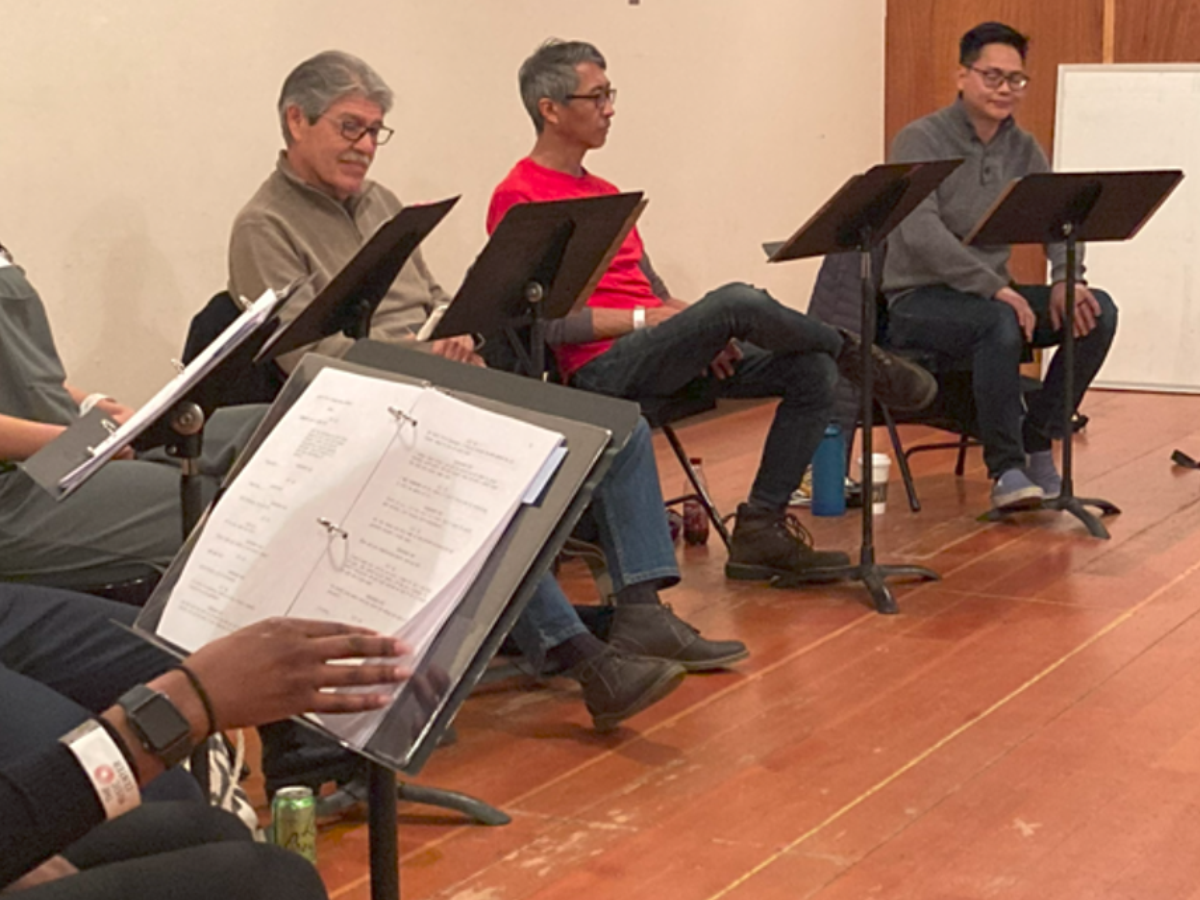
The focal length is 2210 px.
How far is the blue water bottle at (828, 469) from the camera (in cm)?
562.1
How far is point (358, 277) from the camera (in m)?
3.414
